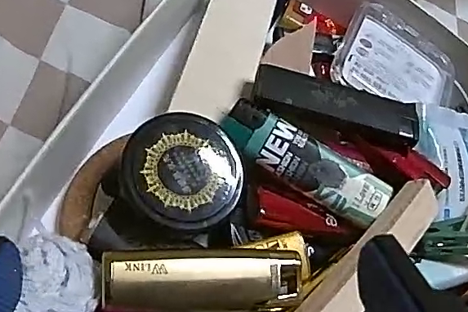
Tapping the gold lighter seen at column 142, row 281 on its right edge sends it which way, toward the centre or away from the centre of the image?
away from the centre
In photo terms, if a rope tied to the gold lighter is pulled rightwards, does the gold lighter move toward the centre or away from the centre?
toward the centre
